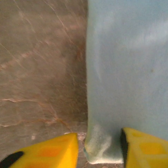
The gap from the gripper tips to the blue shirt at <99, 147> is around 2cm.
